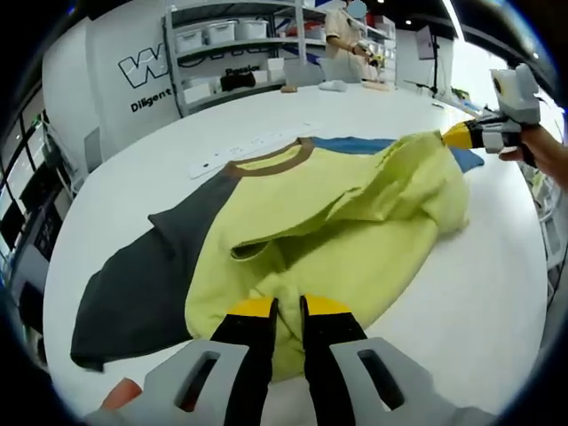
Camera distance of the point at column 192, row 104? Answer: 138.5 centimeters
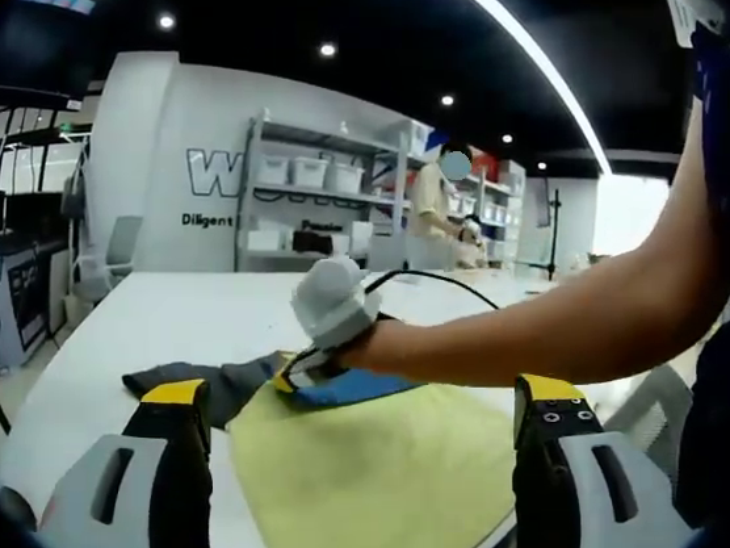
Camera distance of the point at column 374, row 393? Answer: 39.6 centimeters
